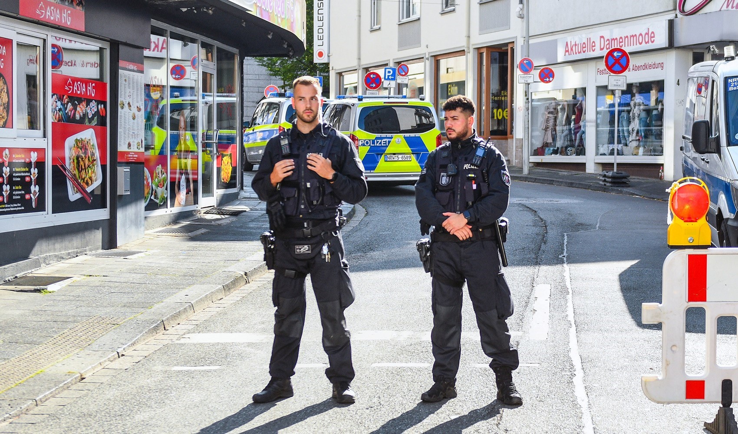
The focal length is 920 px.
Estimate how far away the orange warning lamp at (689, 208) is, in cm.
406.2
